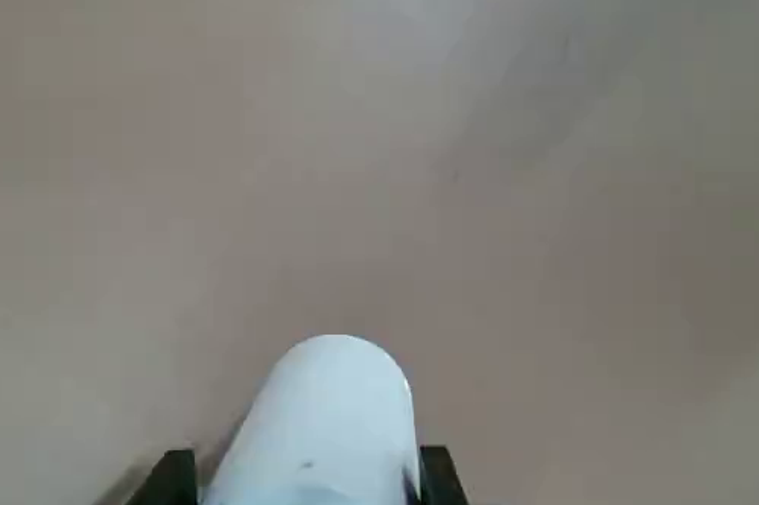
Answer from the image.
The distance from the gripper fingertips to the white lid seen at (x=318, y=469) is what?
38 millimeters
